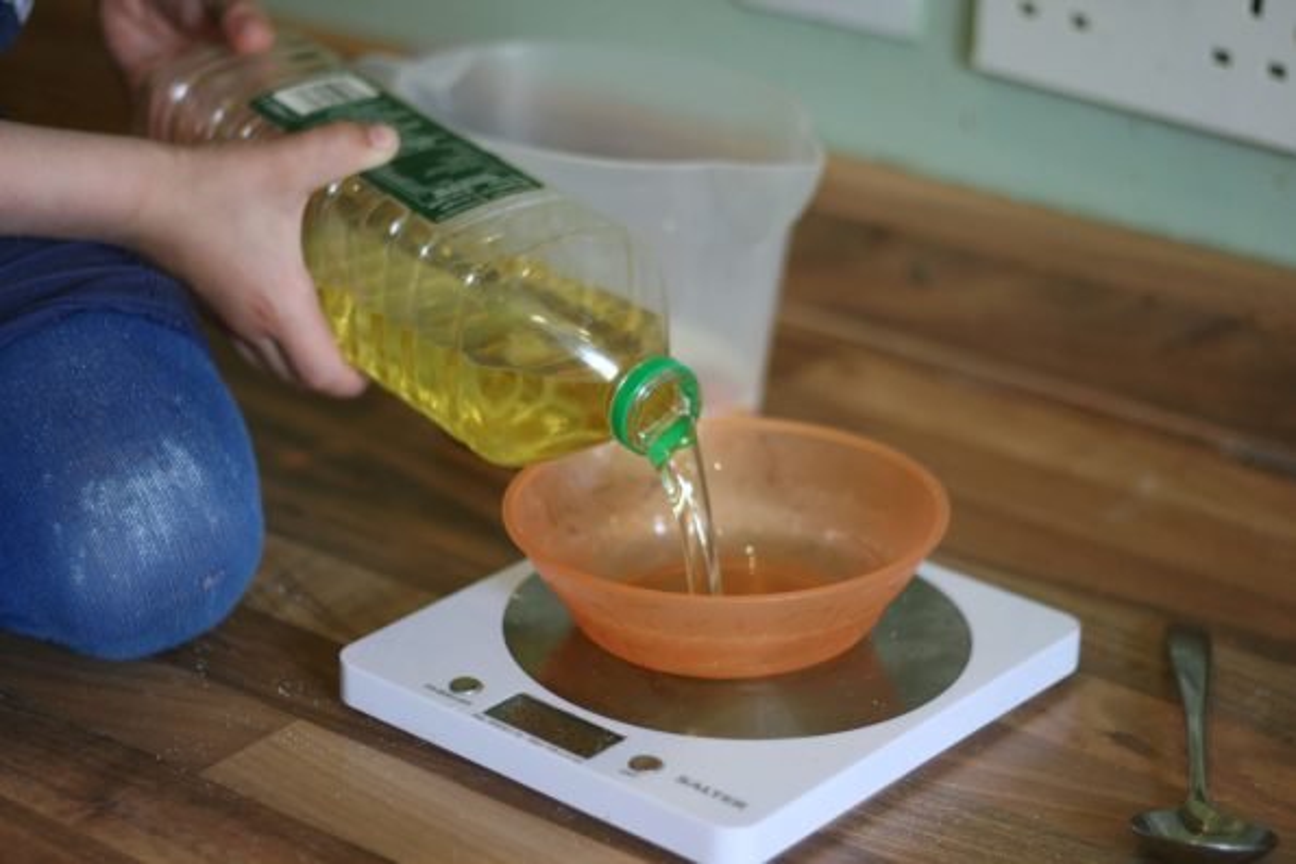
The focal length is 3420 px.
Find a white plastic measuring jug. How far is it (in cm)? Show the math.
Pixel: (650, 173)
Opposite edges: (462, 46), (780, 277)
Apparent size = √((780 − 462)² + (277 − 46)²) = 393 px
Real size ≈ 15.2 cm
Depth = focal length × real size / apparent size = 3420 × 15.2 / 393 = 132.3 cm
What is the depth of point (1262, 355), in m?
1.300
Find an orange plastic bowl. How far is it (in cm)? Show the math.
Pixel: (769, 547)
Opposite edges: (530, 556), (944, 529)
Apparent size = √((944 − 530)² + (556 − 529)²) = 415 px
Real size ≈ 14.0 cm
Depth = focal length × real size / apparent size = 3420 × 14.0 / 415 = 115.4 cm
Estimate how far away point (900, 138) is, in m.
1.379
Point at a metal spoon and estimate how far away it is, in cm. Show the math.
Pixel: (1199, 808)
Opposite edges: (1186, 627), (1205, 862)
Apparent size = √((1205 − 1186)² + (862 − 627)²) = 236 px
Real size ≈ 7.3 cm
Depth = focal length × real size / apparent size = 3420 × 7.3 / 236 = 105.8 cm
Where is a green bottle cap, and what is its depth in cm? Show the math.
Pixel: (671, 416)
Opposite edges: (645, 455), (667, 358)
Apparent size = √((667 − 645)² + (455 − 358)²) = 99 px
Real size ≈ 3.2 cm
Depth = focal length × real size / apparent size = 3420 × 3.2 / 99 = 110.5 cm
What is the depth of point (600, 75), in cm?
137.3
